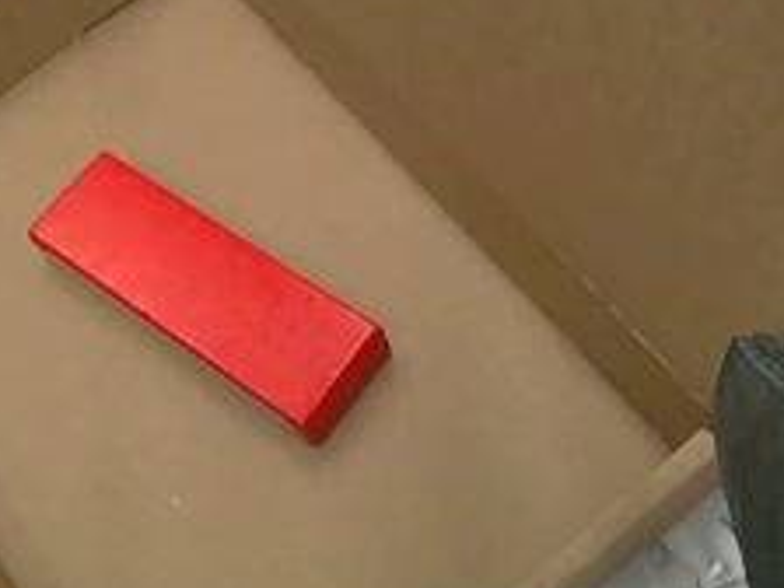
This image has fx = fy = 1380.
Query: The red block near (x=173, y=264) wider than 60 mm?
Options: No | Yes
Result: No
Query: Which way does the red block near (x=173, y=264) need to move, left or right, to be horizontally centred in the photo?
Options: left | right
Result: right
